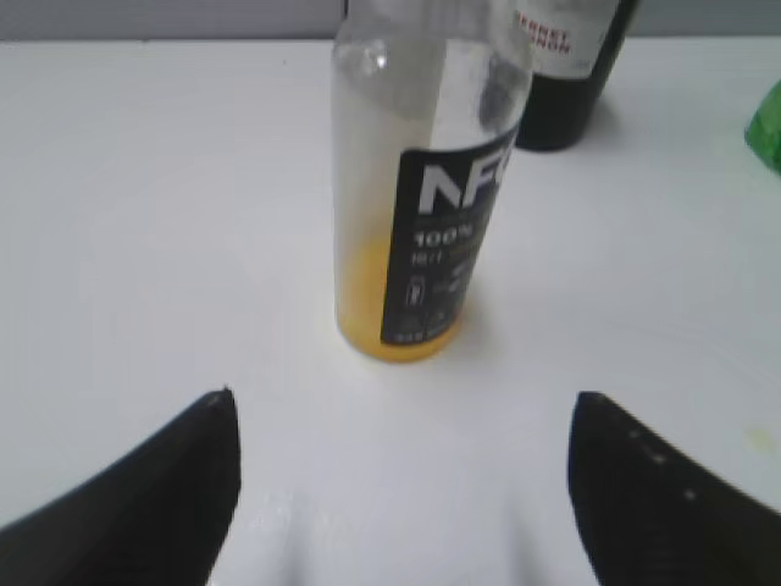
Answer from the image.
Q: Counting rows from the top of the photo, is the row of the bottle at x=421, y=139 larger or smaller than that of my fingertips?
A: The row number is smaller for the bottle at x=421, y=139.
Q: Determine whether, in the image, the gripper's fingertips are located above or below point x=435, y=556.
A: In the image, the gripper's fingertips are above point x=435, y=556.
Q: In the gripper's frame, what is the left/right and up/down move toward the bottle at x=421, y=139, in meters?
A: Shift 0.004 metres right and 0.052 metres up.
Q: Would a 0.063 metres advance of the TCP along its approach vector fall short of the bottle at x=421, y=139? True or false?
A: False
